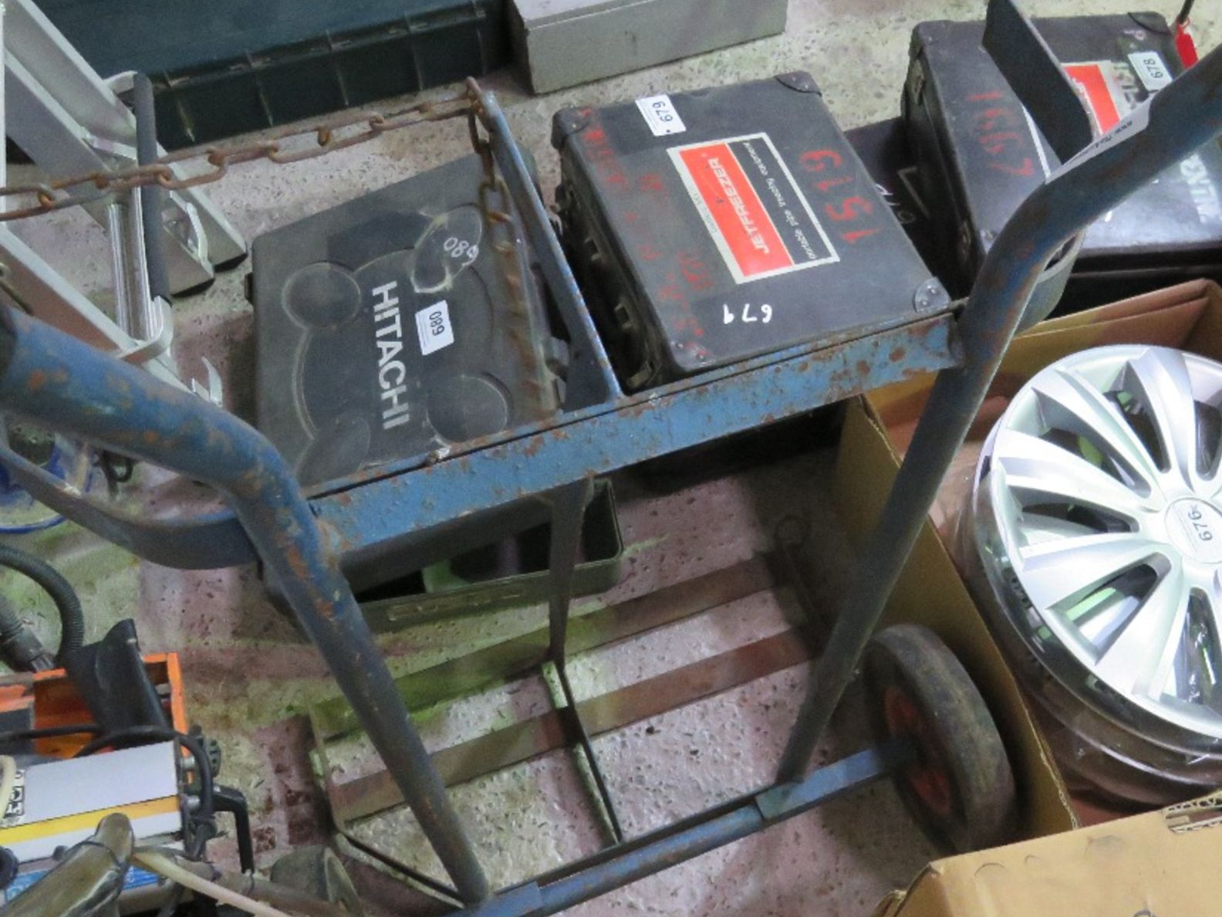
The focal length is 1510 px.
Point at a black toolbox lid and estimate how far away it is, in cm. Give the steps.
Pixel: (397, 327)
Endpoints: (258, 410), (524, 247)
Apparent size = √((524 - 258)² + (410 - 247)²) = 312 px
Physical size ≈ 29.9 cm
Distance = focal length × physical size / apparent size = 1510 × 29.9 / 312 = 144.7 cm
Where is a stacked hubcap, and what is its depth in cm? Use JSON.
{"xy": [1183, 569], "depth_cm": 131.7}
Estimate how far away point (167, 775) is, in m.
1.107
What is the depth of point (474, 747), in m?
1.449
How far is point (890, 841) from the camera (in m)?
1.446
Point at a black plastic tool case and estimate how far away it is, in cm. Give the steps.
Pixel: (727, 228)
Endpoints: (558, 192), (944, 290)
Apparent size = √((944 - 558)² + (290 - 192)²) = 398 px
Physical size ≈ 37.2 cm
Distance = focal length × physical size / apparent size = 1510 × 37.2 / 398 = 141.1 cm
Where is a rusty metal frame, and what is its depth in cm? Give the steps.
Pixel: (575, 712)
Endpoints: (326, 793), (801, 593)
Apparent size = √((801 - 326)² + (793 - 593)²) = 515 px
Physical size ≈ 50.9 cm
Distance = focal length × physical size / apparent size = 1510 × 50.9 / 515 = 149.2 cm
